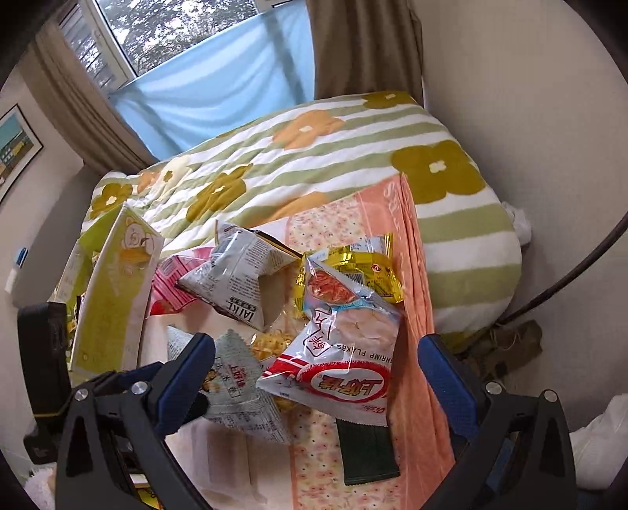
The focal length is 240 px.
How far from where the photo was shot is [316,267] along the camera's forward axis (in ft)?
0.644

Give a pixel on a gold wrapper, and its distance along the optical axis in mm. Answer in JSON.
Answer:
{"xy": [365, 267], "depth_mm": 232}

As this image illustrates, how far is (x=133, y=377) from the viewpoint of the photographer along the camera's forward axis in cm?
12.6

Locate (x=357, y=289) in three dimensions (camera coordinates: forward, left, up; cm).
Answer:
(19.2, -3.5, -1.8)

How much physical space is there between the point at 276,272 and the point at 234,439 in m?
0.212

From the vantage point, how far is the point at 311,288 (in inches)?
7.26

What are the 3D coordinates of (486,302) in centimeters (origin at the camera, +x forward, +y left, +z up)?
(39.9, -35.5, -7.1)

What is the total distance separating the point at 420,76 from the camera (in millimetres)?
811

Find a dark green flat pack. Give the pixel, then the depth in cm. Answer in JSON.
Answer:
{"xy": [365, 451], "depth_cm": 17.1}

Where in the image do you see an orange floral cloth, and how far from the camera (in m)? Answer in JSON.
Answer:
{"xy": [373, 220], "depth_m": 0.306}

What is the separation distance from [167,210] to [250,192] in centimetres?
42.9

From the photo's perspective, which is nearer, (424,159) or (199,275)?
(199,275)

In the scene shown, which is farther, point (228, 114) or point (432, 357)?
point (228, 114)

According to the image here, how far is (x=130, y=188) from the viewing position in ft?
3.271

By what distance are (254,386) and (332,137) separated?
80.9cm

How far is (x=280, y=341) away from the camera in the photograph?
23.0cm

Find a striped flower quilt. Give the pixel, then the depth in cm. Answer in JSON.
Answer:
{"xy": [314, 157], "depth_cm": 71.0}

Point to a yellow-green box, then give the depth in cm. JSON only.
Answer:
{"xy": [114, 294], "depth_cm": 26.8}

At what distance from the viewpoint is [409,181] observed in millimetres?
545

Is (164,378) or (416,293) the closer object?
(164,378)

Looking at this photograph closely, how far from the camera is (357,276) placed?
23.3 centimetres

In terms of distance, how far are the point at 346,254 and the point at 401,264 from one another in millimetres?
57

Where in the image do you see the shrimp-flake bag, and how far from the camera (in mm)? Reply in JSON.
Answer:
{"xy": [338, 361], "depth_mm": 153}
